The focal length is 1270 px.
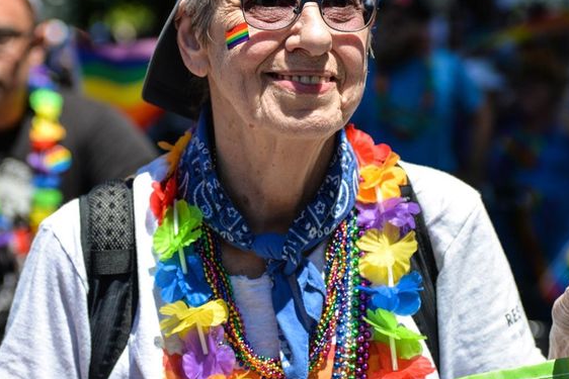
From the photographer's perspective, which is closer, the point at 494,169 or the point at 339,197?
the point at 339,197

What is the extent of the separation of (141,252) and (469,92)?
17.4ft

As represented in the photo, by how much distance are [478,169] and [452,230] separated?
5468 millimetres

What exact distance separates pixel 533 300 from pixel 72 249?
18.2ft

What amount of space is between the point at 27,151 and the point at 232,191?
163 centimetres

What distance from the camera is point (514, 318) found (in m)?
2.47

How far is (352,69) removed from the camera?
2325 mm

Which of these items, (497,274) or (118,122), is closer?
(497,274)

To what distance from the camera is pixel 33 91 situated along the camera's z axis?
4117 mm

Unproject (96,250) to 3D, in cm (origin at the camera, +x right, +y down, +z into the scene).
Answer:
(-34, 11, 236)

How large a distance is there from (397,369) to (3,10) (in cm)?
231

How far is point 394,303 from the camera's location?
237 centimetres

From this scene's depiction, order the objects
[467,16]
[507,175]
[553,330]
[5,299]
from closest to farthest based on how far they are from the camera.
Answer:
[553,330]
[5,299]
[507,175]
[467,16]

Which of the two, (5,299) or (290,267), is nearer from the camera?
(290,267)

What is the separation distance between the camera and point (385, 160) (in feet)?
8.54

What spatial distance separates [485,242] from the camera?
2.46 meters

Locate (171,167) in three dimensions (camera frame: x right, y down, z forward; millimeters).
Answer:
(-225, -45, 2565)

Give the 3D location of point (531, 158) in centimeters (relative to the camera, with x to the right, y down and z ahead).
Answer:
(147, -19, 755)

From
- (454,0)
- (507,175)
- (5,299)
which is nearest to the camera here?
(5,299)

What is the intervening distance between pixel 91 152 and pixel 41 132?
167 millimetres

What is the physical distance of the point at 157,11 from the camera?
25451mm

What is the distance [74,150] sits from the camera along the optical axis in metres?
3.87

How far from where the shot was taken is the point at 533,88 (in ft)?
24.6
